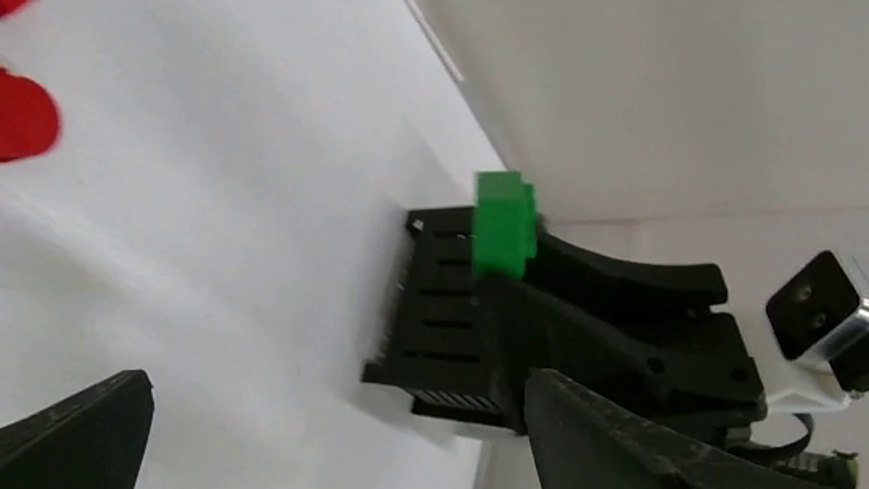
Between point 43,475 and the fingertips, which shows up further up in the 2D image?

the fingertips

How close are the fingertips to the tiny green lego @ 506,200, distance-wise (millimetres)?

approximately 137mm

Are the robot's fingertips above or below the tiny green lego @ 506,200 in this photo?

below

